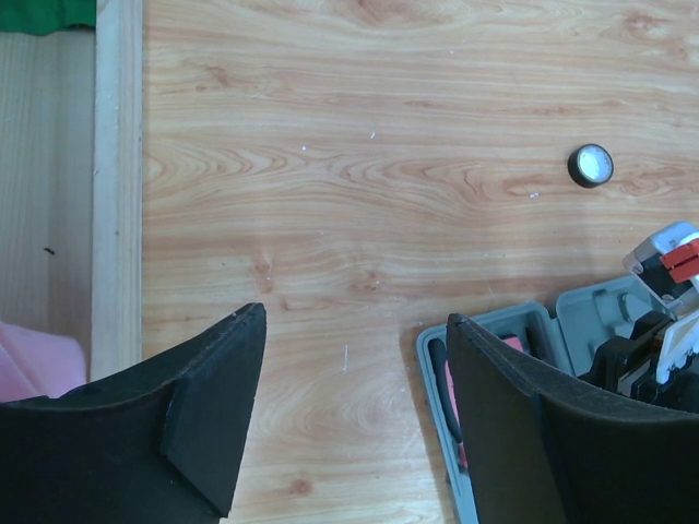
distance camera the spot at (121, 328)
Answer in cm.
28.5 centimetres.
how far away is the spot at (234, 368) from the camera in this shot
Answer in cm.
11.3 centimetres.
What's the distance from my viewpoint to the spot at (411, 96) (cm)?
40.5 centimetres.
